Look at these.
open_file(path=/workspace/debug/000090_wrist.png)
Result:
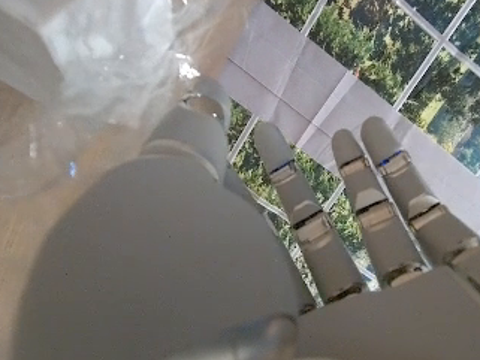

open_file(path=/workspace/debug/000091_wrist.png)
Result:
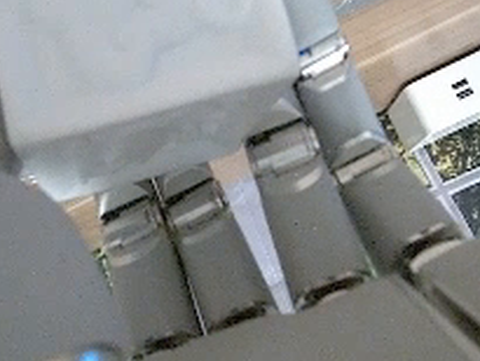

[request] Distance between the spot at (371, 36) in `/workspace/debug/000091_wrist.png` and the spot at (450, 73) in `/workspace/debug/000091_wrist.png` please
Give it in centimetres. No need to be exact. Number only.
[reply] 17
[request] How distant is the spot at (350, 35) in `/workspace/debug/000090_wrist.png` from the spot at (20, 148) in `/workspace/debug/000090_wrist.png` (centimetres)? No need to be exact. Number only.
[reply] 50
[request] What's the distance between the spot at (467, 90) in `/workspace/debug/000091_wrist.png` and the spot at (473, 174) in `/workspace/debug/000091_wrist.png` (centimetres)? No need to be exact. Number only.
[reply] 9
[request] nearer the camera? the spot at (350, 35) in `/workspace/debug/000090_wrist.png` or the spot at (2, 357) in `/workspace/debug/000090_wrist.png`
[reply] spot at (2, 357) in `/workspace/debug/000090_wrist.png`
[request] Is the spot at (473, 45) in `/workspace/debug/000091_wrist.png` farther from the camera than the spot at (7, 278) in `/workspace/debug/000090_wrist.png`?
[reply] yes
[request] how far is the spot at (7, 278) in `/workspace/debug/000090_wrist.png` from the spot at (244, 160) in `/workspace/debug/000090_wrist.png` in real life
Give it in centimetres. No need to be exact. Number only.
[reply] 40
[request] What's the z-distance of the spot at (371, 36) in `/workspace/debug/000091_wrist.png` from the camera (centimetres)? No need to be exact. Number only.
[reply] 32
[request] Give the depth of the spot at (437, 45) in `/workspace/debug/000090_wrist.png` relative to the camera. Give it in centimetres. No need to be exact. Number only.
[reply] 53
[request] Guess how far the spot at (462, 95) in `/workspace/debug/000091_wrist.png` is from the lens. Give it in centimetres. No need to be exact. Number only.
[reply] 46
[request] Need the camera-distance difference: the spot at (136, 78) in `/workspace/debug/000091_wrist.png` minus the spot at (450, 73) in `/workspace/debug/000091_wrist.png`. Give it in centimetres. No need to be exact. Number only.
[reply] -37
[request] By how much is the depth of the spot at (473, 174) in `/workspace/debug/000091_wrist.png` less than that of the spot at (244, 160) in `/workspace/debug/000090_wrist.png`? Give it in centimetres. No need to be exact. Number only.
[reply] 11
